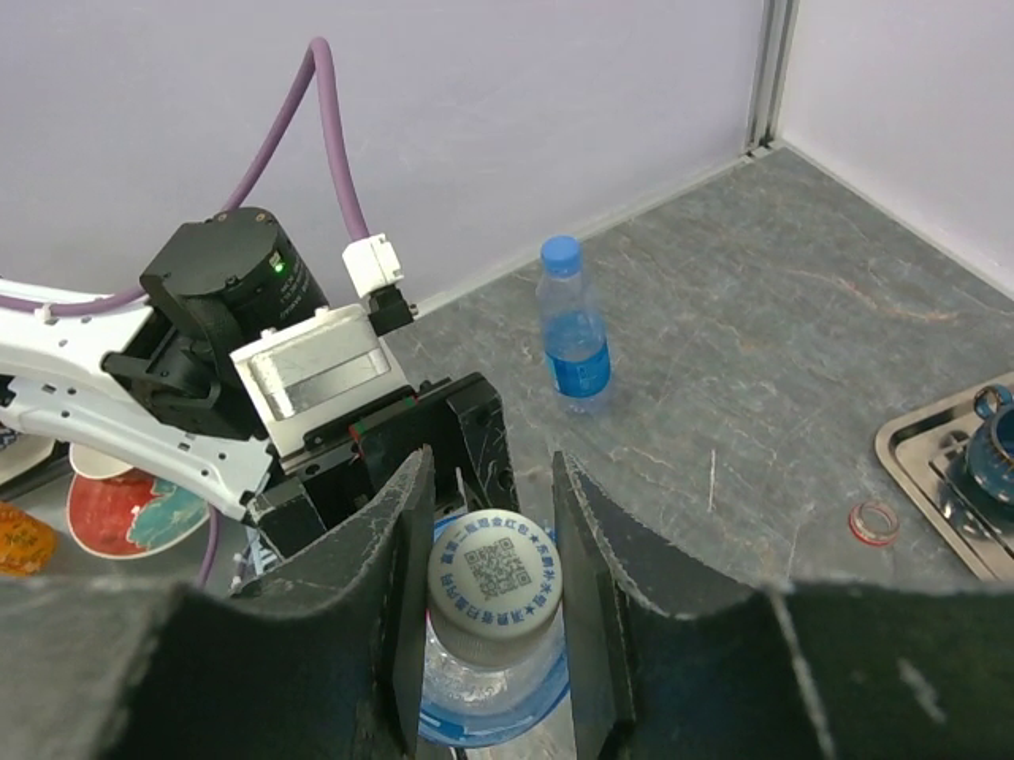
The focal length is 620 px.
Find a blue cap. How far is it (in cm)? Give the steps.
Location: (560, 254)
Endpoints: (561, 235), (561, 277)
Apparent size = 277 − 235 = 42 px
Real size ≈ 3.5 cm
Distance = focal length × real size / apparent size = 620 × 3.5 / 42 = 51.7 cm
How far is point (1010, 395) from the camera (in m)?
0.535
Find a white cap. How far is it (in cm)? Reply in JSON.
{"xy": [496, 573], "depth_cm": 11.8}
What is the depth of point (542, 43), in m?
0.695
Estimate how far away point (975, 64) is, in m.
0.612
